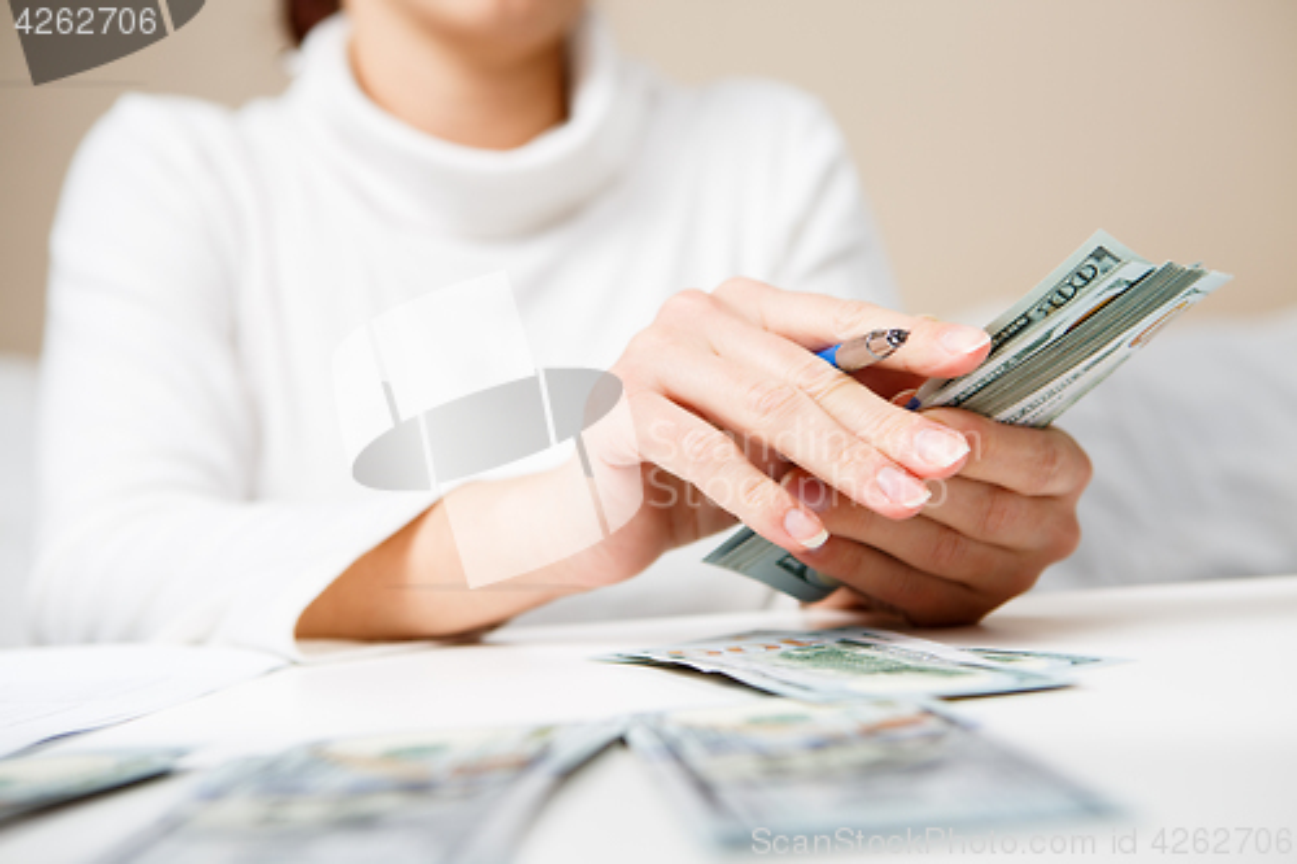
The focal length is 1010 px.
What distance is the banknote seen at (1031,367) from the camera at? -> 27.5cm
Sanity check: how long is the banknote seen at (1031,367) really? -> 14.0cm
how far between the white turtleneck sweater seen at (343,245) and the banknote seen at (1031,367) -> 40.4cm
